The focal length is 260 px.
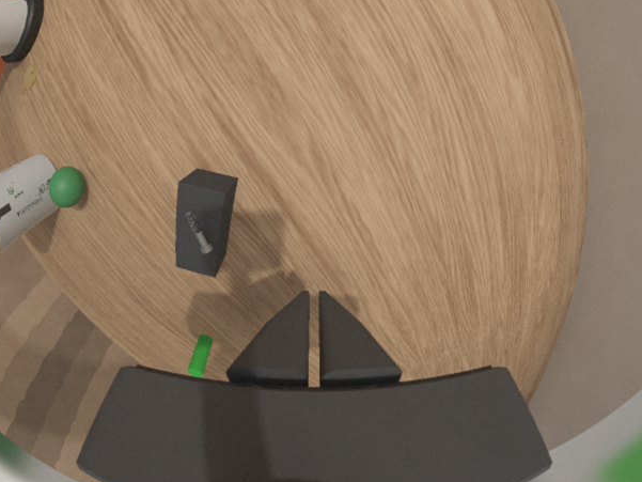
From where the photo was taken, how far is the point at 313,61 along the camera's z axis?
161mm

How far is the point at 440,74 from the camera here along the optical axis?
16.5 centimetres

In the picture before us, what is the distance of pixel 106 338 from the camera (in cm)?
55.8

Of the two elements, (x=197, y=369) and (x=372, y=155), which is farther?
(x=197, y=369)

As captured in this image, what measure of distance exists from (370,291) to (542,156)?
0.797 feet

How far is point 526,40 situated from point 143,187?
1.274 feet

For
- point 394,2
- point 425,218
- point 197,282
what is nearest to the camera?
point 394,2

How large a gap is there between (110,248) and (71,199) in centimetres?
8.2

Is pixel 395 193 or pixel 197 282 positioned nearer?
pixel 395 193

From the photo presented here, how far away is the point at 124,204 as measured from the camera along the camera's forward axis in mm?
209

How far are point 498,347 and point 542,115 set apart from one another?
1.259 ft

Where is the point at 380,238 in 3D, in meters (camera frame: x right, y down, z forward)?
(0.056, -0.002, 0.241)

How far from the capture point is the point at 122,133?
0.173 metres

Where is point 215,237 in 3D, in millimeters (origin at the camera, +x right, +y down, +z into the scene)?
(-81, -2, 189)

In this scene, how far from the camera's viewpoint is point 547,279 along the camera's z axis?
29.1 cm

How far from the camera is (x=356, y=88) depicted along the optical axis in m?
0.172

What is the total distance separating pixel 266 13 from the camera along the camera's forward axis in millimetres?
138
